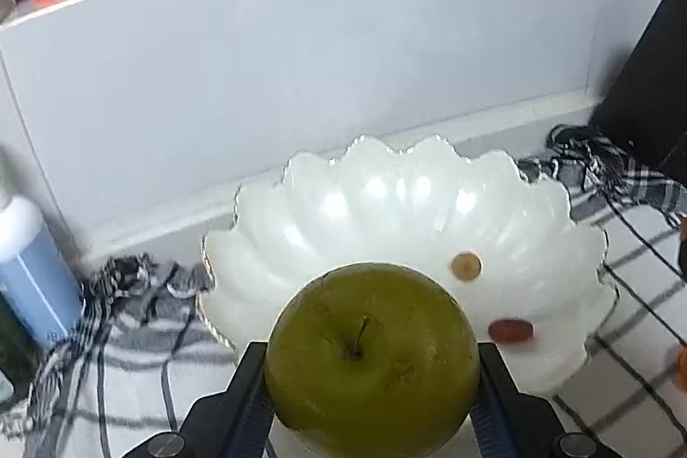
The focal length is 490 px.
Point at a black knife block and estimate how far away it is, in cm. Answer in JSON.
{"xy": [660, 111], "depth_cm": 44.3}
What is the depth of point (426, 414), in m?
0.09
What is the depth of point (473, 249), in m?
0.40
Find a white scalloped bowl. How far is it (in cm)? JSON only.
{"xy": [426, 204], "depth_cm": 42.5}
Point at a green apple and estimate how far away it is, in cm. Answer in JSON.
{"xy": [369, 354], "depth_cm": 9.2}
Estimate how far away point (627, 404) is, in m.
0.29
